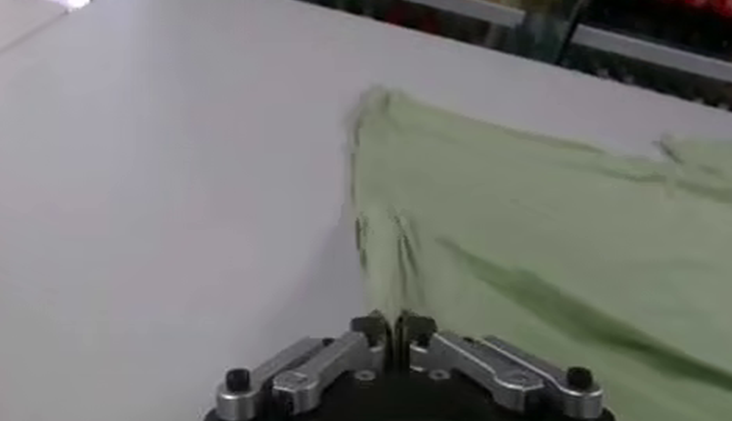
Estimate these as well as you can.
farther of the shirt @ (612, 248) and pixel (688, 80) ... pixel (688, 80)
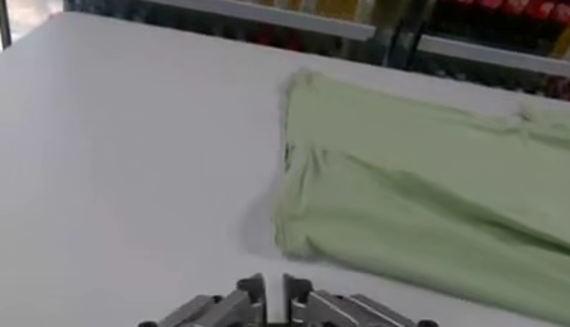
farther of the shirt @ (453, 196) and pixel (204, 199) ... the shirt @ (453, 196)
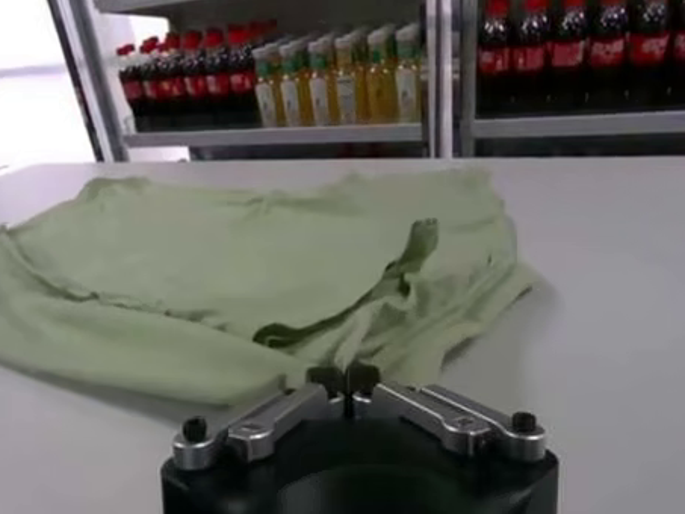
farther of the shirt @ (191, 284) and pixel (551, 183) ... pixel (551, 183)
